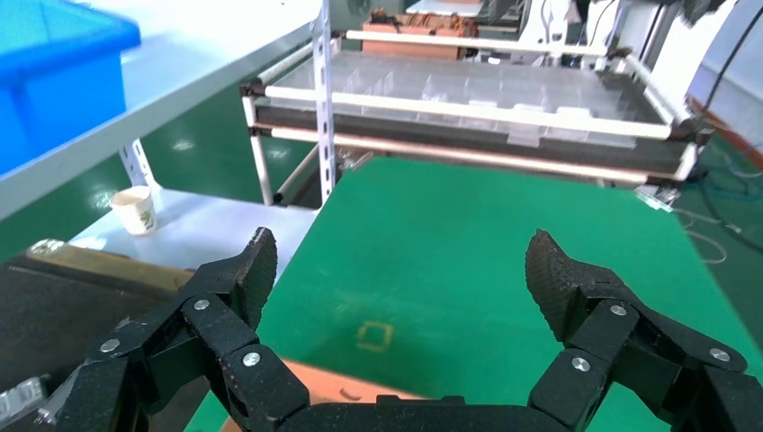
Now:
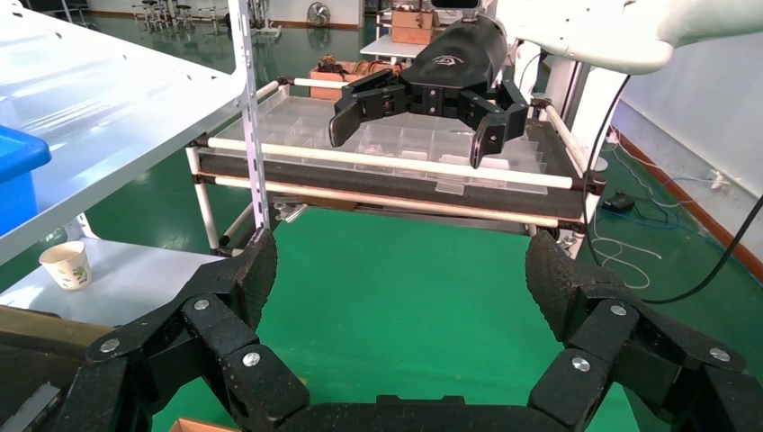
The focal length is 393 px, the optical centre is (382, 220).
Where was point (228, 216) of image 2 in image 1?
[276, 178]
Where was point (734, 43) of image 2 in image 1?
out of view
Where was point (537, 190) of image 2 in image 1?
[623, 142]
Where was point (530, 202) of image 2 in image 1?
[616, 155]
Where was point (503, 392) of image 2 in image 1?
hidden
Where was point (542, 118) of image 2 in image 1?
[619, 69]
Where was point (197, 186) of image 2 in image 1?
[253, 139]
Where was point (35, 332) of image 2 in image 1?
[110, 271]
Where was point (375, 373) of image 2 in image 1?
[466, 324]
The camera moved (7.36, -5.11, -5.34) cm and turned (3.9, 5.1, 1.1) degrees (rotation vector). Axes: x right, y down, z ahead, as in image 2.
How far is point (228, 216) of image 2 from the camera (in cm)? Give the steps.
Match in image 1: (276, 178)
Lens distortion: small
Without the rotation = (276, 178) rotated by (-3.9, -5.1, -1.1) degrees = (237, 207)
Shift in x = 237 - 228 = 9 px, too small to triangulate
Depth by eye ≈ 218.4 cm
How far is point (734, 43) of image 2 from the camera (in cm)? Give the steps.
Match in image 1: out of view, so can't triangulate
Depth by eye ≈ 236.9 cm
